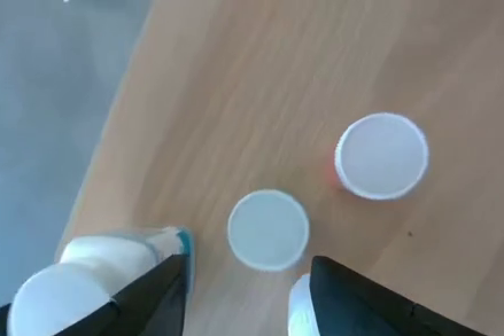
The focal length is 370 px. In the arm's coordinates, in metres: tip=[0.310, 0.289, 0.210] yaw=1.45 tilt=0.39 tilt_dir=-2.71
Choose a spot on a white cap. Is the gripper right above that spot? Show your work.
White cap: at (269, 219)
Spot straight below the gripper: (260, 267)
Error right in the image ≈ 0.002 m
Error up in the image ≈ 0.016 m
Image right, in the arm's axes = (cos(yaw), sin(yaw)) = (cos(1.45), sin(1.45)) = (0.121, 0.993)
Image up, in the arm's axes = (-sin(yaw), cos(yaw)) = (-0.993, 0.121)
Move = error right · image right + error up · image up = 0.002 · (0.121, 0.993) + 0.016 · (-0.993, 0.121) = (-0.016, 0.004) m
Goal = tip + move = (0.310, 0.289) + (-0.016, 0.004) = (0.294, 0.293) m
Length of the move = √((-0.016)² + 0.004²) = 0.016 m
Lined up (within 0.02 m)? 0.016 < 0.02, so yes
